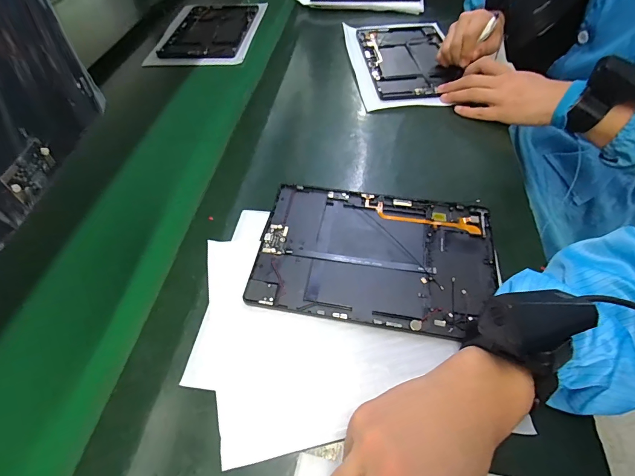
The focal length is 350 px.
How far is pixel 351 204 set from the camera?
1.300ft

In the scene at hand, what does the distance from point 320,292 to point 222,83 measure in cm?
43.8

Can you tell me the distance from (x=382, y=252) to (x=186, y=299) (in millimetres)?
200

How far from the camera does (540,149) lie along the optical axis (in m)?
0.663

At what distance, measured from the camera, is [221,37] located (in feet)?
2.351

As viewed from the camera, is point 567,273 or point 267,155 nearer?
point 567,273

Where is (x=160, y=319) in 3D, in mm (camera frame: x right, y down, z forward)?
(-148, 77, 328)

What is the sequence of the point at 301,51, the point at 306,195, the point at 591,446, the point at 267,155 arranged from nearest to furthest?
the point at 591,446
the point at 306,195
the point at 267,155
the point at 301,51

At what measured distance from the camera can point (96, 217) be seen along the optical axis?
416 millimetres

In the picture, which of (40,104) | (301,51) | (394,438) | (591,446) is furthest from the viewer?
(301,51)

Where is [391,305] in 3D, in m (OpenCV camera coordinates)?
(0.069, 0.064, 0.324)

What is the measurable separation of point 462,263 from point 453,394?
0.155 m

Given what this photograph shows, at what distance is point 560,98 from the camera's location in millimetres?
456

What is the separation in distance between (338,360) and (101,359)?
215 millimetres

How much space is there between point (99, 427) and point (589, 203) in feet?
2.537

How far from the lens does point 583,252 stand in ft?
1.060

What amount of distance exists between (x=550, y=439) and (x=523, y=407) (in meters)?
0.071

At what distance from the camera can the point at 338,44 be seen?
0.650 metres

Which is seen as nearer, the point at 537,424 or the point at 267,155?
the point at 537,424

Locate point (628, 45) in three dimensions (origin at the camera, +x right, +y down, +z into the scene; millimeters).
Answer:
(430, -267, 479)

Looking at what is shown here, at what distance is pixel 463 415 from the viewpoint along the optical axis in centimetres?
21.6

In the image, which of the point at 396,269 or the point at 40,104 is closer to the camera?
the point at 40,104

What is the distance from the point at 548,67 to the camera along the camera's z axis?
0.654 m
